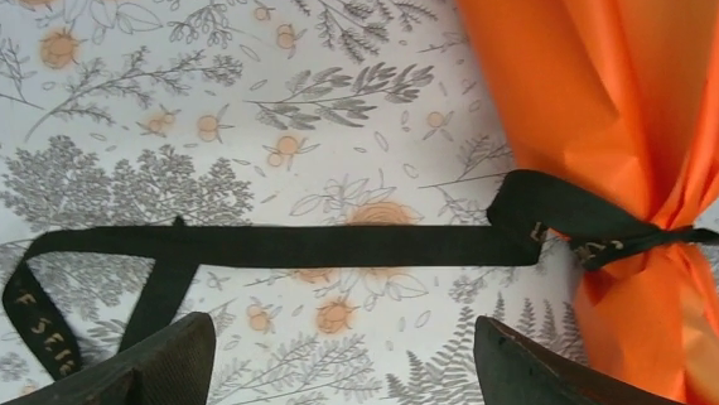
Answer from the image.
**Question:** Along the approach vector, what's the offset from the TCP to the paper @ 621,85? (in inches) Roughly is fine.
**Answer:** 5 inches

**Question:** Checking alignment with the ribbon @ 319,244: does the arm go left or right?
**Answer:** left

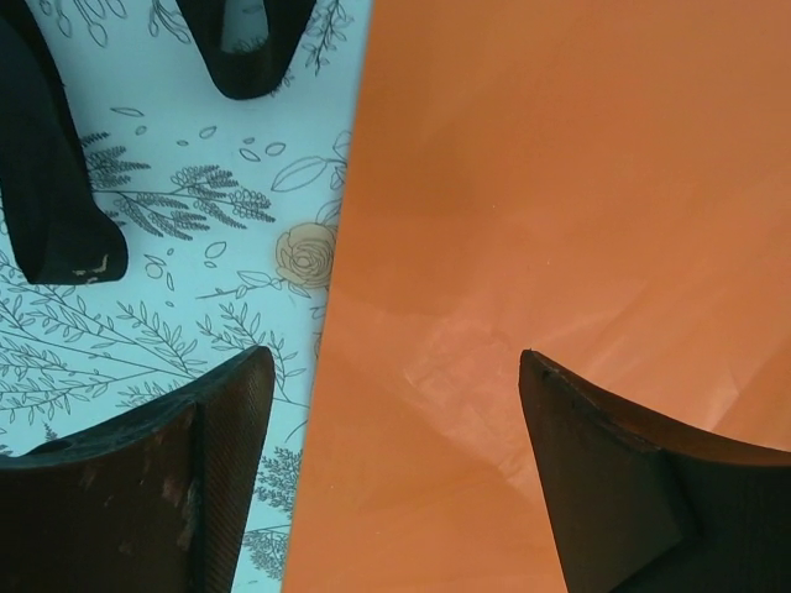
**Question:** Checking alignment with the paper @ 556,185: does the arm go left or right?
**Answer:** right

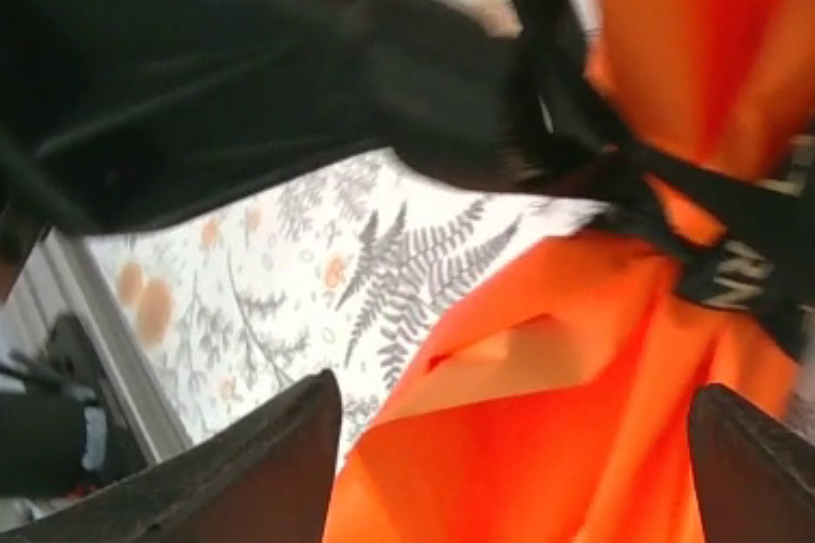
**Question:** Checking alignment with the ribbon knot @ 733,262: does the arm go left or right?
**Answer:** right

